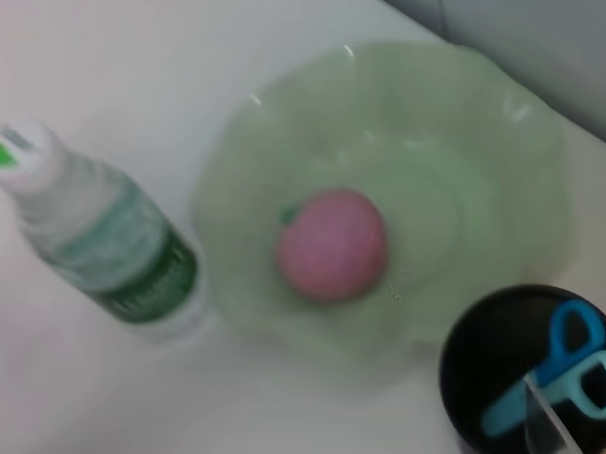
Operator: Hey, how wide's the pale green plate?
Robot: About 0.21 metres
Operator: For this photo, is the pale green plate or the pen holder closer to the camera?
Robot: The pen holder
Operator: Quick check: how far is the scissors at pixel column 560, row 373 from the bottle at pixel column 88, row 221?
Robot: About 0.23 metres
